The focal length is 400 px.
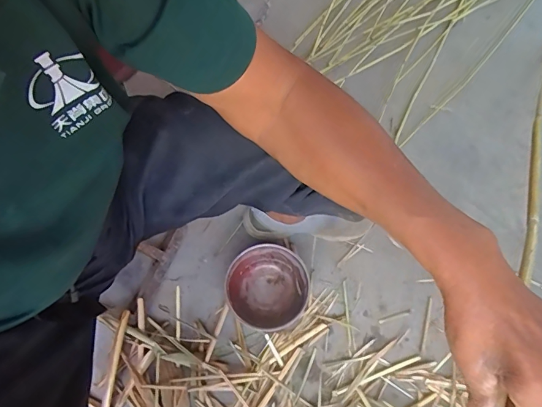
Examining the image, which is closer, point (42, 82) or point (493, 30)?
point (42, 82)

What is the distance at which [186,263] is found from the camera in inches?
33.43

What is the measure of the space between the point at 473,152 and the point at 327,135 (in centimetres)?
78.5

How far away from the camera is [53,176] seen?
1.000 feet

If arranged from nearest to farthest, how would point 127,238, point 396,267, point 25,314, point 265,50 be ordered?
1. point 265,50
2. point 25,314
3. point 127,238
4. point 396,267

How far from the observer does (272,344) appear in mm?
775

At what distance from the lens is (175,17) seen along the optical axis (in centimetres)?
26.9

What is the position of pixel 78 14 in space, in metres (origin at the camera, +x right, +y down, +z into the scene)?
(-0.115, -0.114, 0.240)

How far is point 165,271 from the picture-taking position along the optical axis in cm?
83.2

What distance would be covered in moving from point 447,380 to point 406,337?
10.1 centimetres

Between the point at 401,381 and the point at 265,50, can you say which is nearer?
the point at 265,50

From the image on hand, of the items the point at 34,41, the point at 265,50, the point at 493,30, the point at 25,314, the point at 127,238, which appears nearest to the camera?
the point at 34,41

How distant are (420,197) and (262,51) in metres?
0.176

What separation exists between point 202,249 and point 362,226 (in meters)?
0.343

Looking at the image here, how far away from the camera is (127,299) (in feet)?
2.705

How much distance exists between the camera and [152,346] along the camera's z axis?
0.758 metres

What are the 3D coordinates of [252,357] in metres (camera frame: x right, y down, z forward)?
(-0.035, 0.297, 0.773)

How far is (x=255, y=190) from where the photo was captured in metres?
0.488

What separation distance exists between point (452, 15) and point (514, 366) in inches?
42.65

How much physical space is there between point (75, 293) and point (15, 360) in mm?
87

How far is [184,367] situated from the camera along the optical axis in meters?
0.771

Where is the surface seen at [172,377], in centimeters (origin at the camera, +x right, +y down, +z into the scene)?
(-18.6, 32.8, 75.5)

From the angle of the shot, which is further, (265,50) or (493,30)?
(493,30)
